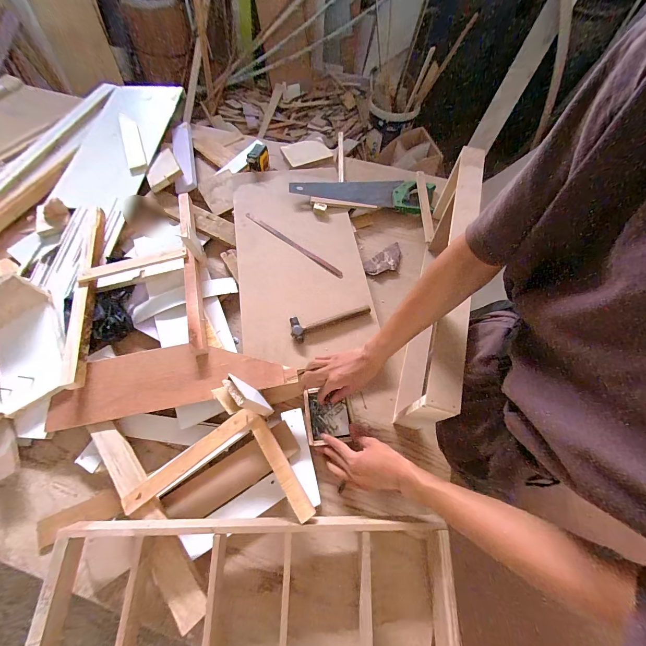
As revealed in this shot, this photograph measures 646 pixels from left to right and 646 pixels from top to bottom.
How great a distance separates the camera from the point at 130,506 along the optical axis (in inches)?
19.55

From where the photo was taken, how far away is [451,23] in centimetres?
144.0

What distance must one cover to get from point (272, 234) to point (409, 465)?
0.607 metres

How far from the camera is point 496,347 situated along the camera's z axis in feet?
1.472

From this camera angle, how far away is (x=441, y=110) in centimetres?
184.0

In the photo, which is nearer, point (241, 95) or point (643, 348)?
point (643, 348)

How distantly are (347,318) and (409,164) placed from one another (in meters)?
1.567

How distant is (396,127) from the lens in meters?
1.798

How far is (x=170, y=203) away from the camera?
2.659 feet

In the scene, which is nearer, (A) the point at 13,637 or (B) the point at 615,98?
(B) the point at 615,98

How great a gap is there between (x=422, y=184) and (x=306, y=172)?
0.354m

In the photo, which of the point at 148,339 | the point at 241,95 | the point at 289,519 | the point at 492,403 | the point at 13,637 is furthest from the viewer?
the point at 241,95

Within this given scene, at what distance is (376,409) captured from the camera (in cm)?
62.8

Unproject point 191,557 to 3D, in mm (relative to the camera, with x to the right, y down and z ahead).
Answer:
(-221, 395, 491)

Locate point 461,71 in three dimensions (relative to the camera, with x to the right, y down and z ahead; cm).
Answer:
(79.9, -144.9, 167.8)

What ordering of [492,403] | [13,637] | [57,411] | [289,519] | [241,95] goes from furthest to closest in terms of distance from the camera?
1. [241,95]
2. [13,637]
3. [57,411]
4. [289,519]
5. [492,403]

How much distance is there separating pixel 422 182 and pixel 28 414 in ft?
3.638

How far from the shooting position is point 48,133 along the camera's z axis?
926mm

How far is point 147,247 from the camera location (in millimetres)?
738

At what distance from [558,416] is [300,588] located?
19.63 inches

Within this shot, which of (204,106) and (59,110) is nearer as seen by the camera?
(59,110)

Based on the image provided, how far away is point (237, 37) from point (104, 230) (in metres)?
1.919

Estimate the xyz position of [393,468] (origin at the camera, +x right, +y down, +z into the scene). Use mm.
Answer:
(117, 242, 483)
